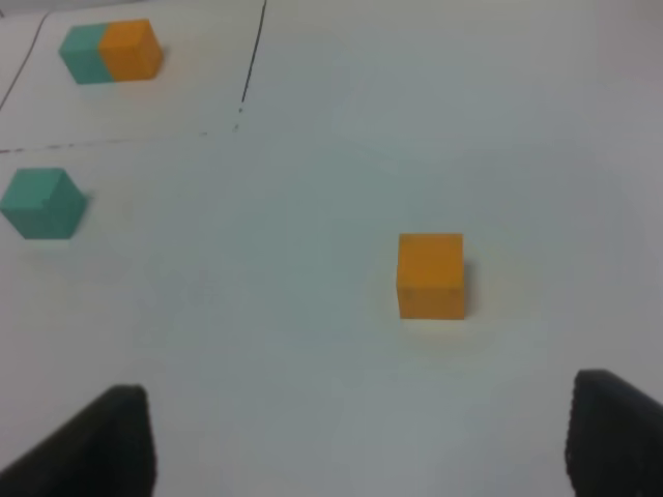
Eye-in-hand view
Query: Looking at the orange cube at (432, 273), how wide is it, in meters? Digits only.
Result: 0.039
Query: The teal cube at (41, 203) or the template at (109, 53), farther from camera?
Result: template
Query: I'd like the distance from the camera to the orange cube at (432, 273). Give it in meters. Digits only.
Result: 0.378
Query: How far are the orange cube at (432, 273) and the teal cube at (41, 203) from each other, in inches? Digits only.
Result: 11.4
